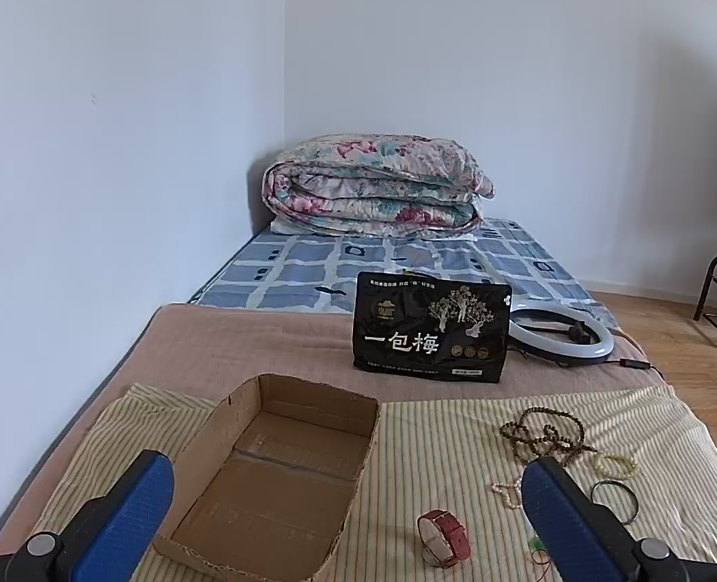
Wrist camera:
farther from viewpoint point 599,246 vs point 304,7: Point 599,246
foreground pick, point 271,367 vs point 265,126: Point 271,367
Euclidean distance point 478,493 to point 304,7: 1.83 m
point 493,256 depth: 1.27 m
